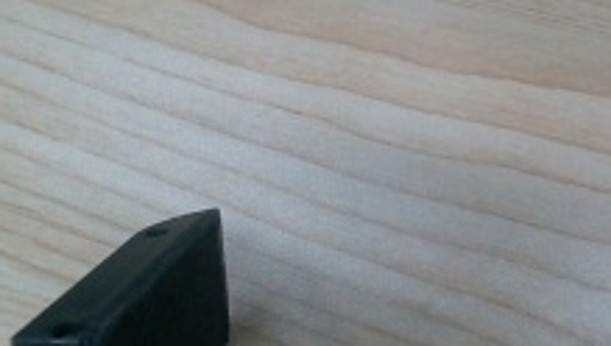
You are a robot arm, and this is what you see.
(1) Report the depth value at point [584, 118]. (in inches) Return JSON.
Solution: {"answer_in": 4.5}
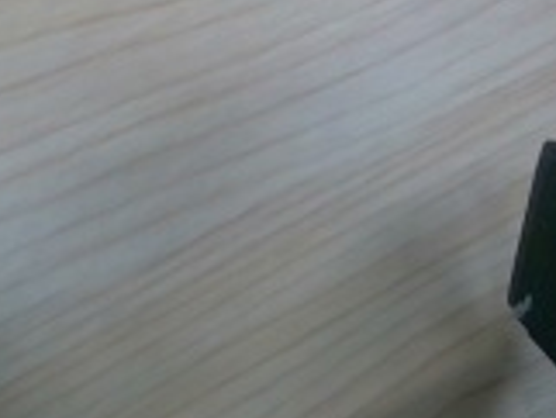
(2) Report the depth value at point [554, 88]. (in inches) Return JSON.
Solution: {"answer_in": 5.1}
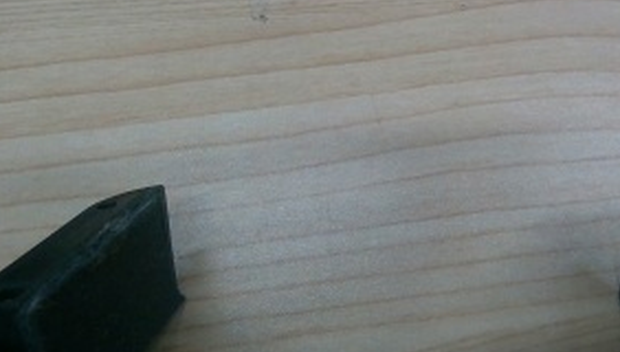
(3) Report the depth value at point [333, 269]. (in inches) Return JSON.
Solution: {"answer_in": 3.9}
